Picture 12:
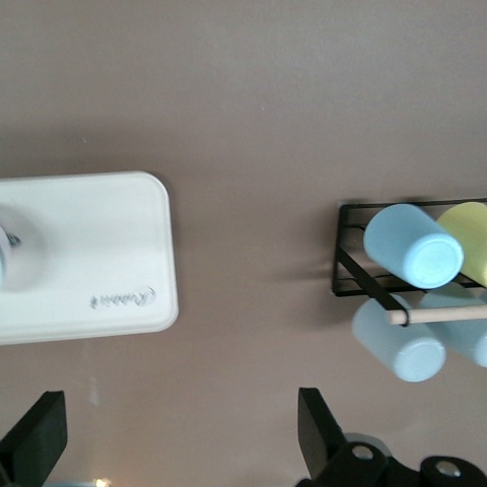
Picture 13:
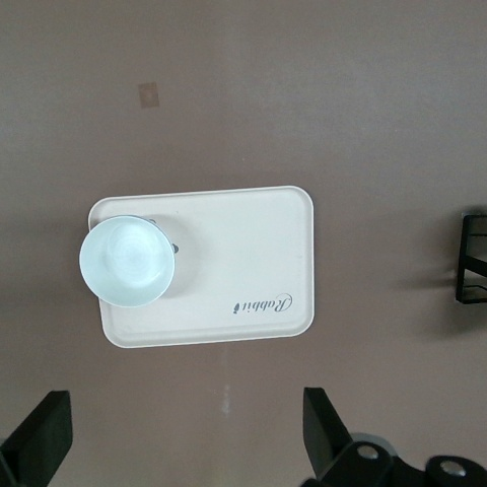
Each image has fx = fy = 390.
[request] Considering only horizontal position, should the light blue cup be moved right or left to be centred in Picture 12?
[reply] Left
